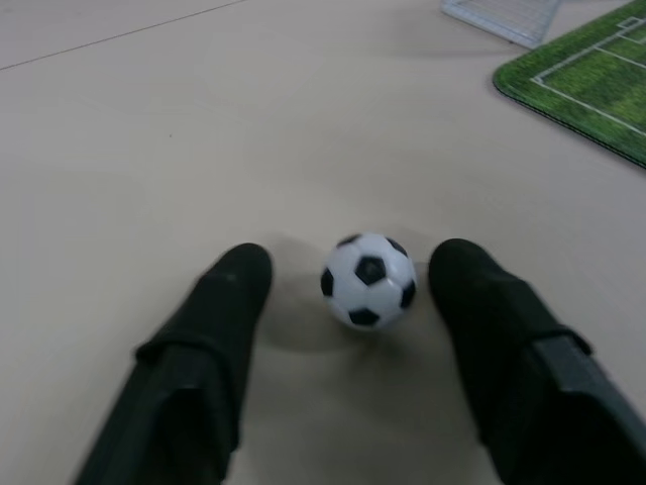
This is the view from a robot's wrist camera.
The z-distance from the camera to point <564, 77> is 17.7 centimeters.
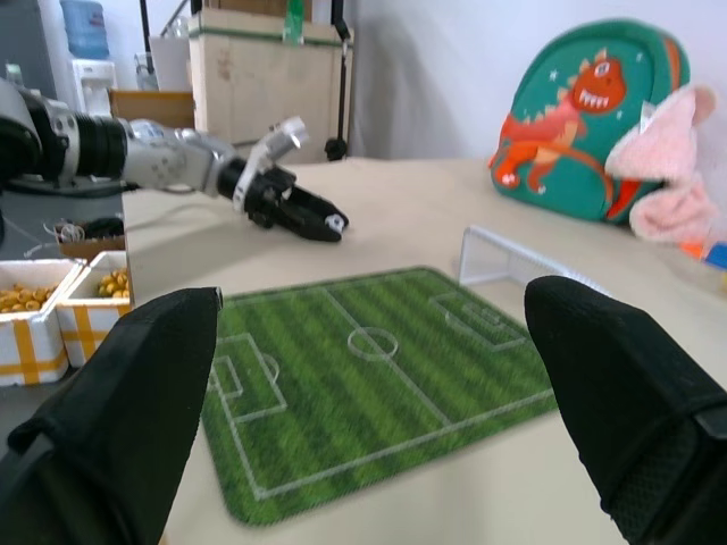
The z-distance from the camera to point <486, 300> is 38.3 centimeters.
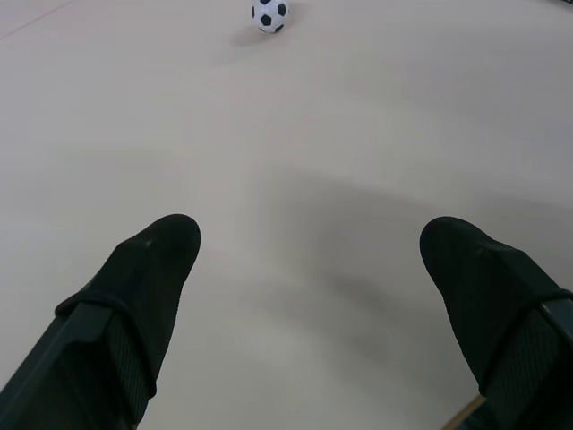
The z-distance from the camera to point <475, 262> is 7.7 centimeters.
